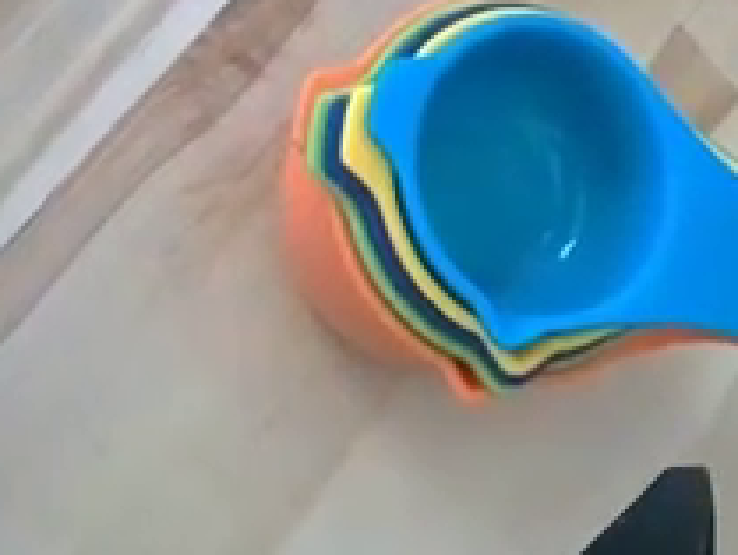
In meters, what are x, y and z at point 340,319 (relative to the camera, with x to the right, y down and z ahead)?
(-0.006, 0.010, 0.286)

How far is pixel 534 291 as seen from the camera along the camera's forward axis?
0.25m

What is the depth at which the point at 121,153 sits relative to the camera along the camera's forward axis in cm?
27.7

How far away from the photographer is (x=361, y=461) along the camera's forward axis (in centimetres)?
29.2

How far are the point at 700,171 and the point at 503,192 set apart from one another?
0.05 m

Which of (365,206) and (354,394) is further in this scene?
(354,394)

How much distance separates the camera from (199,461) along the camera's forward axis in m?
0.28

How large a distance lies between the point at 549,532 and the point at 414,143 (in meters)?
0.13

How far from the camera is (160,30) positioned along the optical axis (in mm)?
282

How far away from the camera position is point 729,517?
0.33m

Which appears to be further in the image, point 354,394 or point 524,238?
point 354,394

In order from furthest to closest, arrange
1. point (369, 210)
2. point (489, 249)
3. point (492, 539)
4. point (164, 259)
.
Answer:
point (492, 539) > point (164, 259) > point (489, 249) > point (369, 210)

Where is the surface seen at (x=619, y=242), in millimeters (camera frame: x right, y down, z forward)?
(56, -8, 256)

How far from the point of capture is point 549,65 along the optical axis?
9.81 inches

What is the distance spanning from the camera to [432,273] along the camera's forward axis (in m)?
0.23

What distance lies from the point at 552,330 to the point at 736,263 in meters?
0.05

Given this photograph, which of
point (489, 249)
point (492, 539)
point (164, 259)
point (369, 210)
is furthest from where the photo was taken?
point (492, 539)

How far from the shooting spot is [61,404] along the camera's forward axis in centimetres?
26.9

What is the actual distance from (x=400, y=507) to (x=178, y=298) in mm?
74

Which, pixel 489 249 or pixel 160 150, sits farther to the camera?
pixel 160 150

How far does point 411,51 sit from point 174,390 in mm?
96

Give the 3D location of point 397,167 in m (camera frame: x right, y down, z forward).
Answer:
(0.006, -0.021, 0.229)

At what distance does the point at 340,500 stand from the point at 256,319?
0.159 feet
